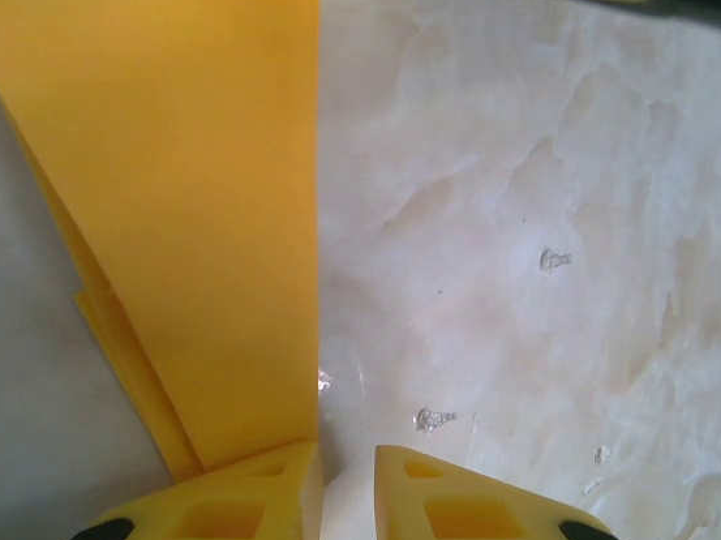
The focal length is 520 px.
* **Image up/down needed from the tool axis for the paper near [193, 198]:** up
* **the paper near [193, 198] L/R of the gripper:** left
